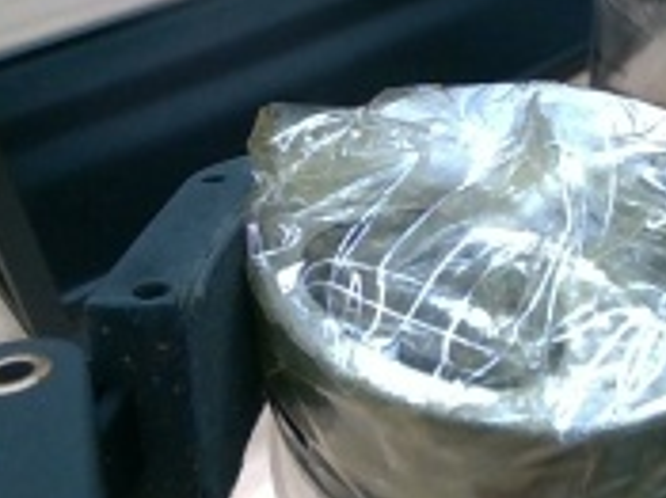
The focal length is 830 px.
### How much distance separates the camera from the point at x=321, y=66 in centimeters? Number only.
28

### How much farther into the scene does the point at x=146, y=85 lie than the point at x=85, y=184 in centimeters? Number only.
4

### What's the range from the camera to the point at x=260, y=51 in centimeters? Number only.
30

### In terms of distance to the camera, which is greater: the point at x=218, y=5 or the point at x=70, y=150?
point at x=218, y=5

